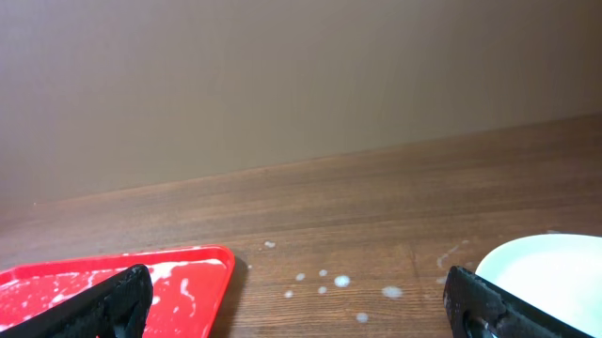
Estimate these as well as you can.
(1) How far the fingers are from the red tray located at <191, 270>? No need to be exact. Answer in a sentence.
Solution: The straight-line distance between the gripper tips and the red tray located at <191, 270> is 35 cm.
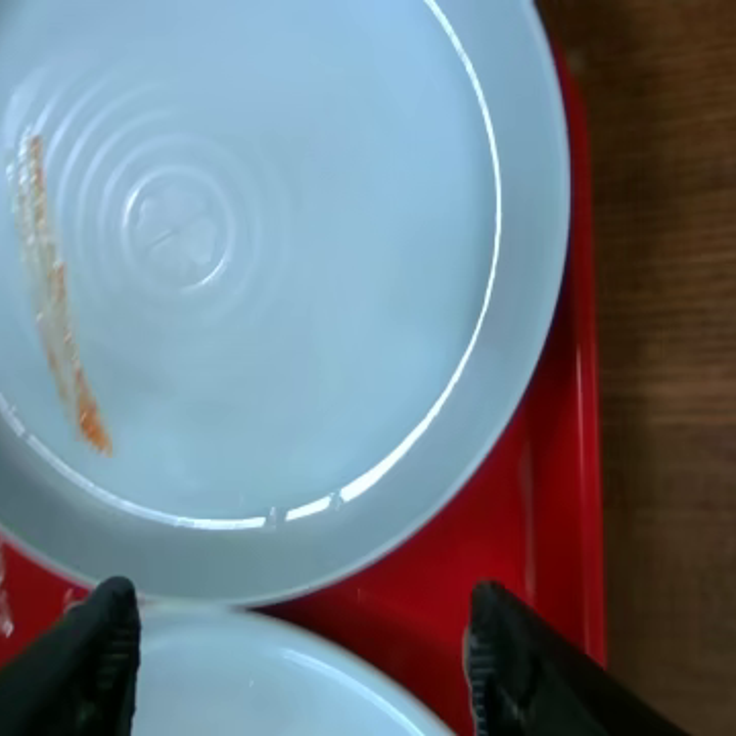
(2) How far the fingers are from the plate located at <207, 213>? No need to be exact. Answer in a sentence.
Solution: The straight-line distance between the gripper tips and the plate located at <207, 213> is 11 cm.
